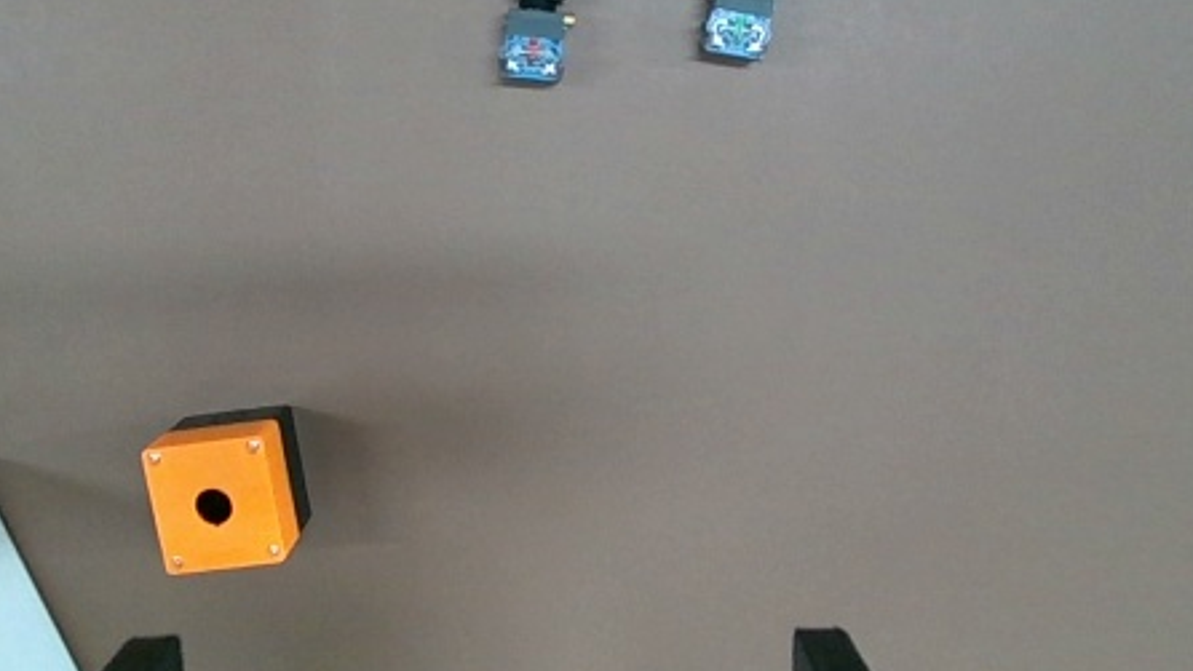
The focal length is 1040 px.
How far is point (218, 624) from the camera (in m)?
0.676
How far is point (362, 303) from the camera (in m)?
0.637
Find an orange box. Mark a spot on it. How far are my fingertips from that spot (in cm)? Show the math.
Where the fingertips would meet: at (489, 650), depth ~ 16.4 cm
Orange box: at (226, 490), depth ~ 59.3 cm
Ahead = object depth - fingertip depth = 59.3 - 16.4 = 42.9 cm
Right of the fingertips ~ -17.9 cm
Down from the fingertips ~ 6.5 cm
Total distance = sqrt(ahead**2 + right**2 + down**2) = sqrt(42.9**2 + (-17.9)**2 + 6.5**2) = 46.9 cm
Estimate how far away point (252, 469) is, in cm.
59.2
